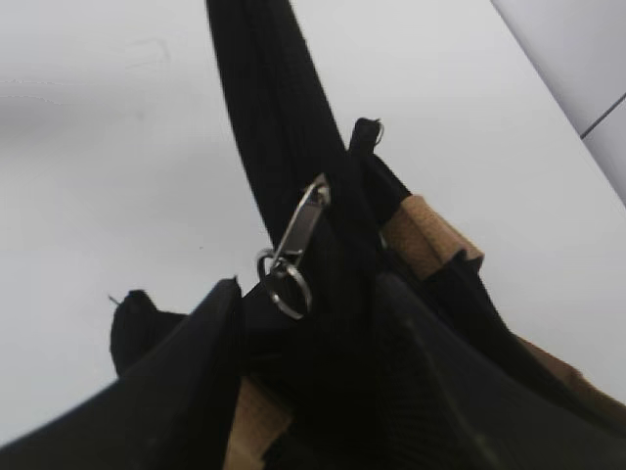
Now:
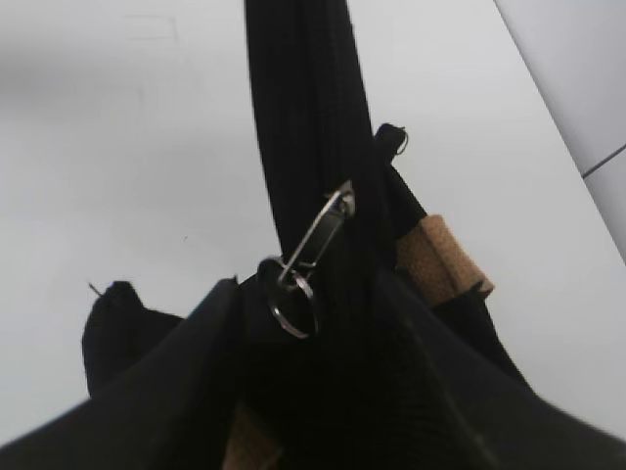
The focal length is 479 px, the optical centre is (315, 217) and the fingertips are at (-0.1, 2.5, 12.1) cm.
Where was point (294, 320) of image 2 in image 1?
[291, 303]
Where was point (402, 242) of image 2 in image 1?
[390, 224]
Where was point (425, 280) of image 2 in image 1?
[415, 256]
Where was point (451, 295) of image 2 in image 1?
[437, 266]
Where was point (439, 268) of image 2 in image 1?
[424, 244]
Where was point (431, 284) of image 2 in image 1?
[420, 259]
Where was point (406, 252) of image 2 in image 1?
[394, 233]
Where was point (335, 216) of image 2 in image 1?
[313, 207]
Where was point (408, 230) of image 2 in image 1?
[394, 212]
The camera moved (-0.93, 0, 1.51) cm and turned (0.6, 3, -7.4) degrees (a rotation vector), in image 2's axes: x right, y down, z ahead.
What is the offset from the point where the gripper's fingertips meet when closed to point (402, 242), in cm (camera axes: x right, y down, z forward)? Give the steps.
Same point in image 1: (390, 224)
Lens distortion: small
Corrected for the turn = (390, 224) rotated by (-0.6, -3, 7.4) degrees = (363, 237)
Parallax in x = 363 - 402 = -39 px
Pixels from centre = 363 - 315 = 48 px
Depth = (focal length × move right - pixels from centre × move ahead) / parallax = (479 × (-0.93) - 48 × 1.51) / (-39) = (-445.47 - 72.48) / (-39) = -517.95 / (-39) = 13.3 cm
Right of the camera = (x - centre x) × depth / focal length = (402 - 315) × 13.3 / 479 = 2.4 cm
Down from the camera = (y - centre y) × depth / focal length = (242 - 217) × 13.3 / 479 = 0.7 cm
Offset = (right, down, depth) - fingertips = (2.4, 0.7, 13.3) - (-0.1, 2.5, 12.1) = (2.5, -1.8, 1.2) cm
Between the fingers? no
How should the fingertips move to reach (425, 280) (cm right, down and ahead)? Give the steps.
Same point in image 1: (415, 256)
Lens distortion: small
Corrected for the turn = (415, 256) rotated by (-0.6, -3, 7.4) degrees = (383, 272)
Parallax in x = 383 - 425 = -42 px
Pixels from centre = 383 - 315 = 68 px
Depth = (focal length × move right - pixels from centre × move ahead) / parallax = (479 × (-0.93) - 68 × 1.51) / (-42) = (-445.47 - 102.68) / (-42) = -548.15 / (-42) = 13.1 cm
Right of the camera = (x - centre x) × depth / focal length = (425 - 315) × 13.1 / 479 = 3.0 cm
Down from the camera = (y - centre y) × depth / focal length = (280 - 217) × 13.1 / 479 = 1.7 cm
Offset = (right, down, depth) - fingertips = (3.0, 1.7, 13.1) - (-0.1, 2.5, 12.1) = (3.1, -0.8, 1.0) cm
Between the fingers? maybe
